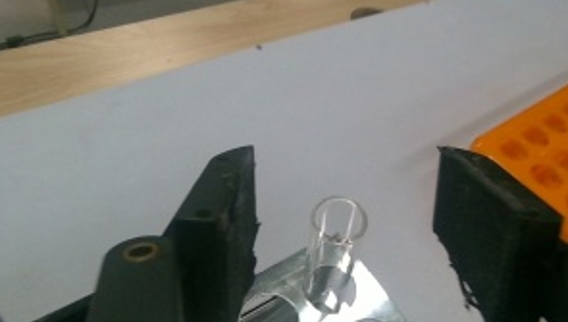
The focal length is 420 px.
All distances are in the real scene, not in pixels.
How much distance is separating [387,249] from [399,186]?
0.05 meters

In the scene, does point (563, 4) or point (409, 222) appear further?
point (563, 4)

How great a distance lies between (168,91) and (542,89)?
0.31 metres

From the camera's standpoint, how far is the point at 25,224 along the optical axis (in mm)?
222

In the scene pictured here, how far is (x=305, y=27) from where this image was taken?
16.13 inches

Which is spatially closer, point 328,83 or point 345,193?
point 345,193

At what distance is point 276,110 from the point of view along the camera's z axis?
298 mm

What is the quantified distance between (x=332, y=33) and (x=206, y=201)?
319 mm

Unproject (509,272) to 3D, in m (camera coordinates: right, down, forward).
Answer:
(0.042, 0.021, 0.075)

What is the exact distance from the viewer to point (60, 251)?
0.21 meters

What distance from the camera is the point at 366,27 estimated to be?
1.257ft

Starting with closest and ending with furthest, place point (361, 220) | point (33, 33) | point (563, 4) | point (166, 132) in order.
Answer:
point (361, 220) < point (166, 132) < point (563, 4) < point (33, 33)

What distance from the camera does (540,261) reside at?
0.242 ft

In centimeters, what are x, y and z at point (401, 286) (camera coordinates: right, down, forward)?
(6.3, 6.7, 21.8)

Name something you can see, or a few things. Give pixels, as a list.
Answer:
- single clear glass tube (334, 253)

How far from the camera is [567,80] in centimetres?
36.1

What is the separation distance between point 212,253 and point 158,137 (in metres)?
0.21

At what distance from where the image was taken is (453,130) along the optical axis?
30.3cm
